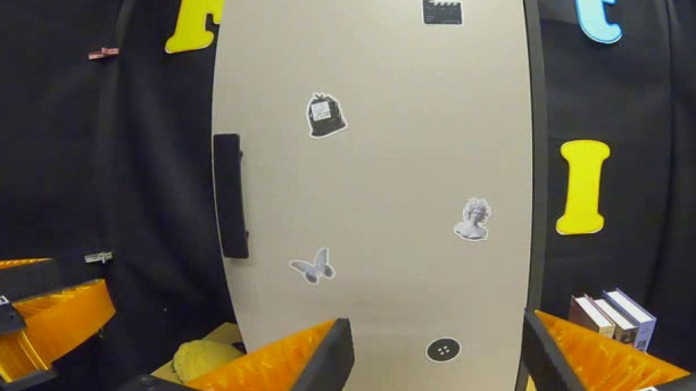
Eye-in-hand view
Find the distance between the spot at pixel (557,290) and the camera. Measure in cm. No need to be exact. The depth is 73 cm.
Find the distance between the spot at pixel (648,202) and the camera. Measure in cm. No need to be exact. The depth is 68 cm.
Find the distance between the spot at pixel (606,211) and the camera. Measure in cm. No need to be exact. The depth is 69 cm.
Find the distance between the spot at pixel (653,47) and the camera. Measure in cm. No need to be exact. The depth is 60 cm.
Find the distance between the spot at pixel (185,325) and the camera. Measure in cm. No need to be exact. The depth is 101 cm.
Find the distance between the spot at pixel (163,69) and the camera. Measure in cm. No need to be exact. The depth is 79 cm.
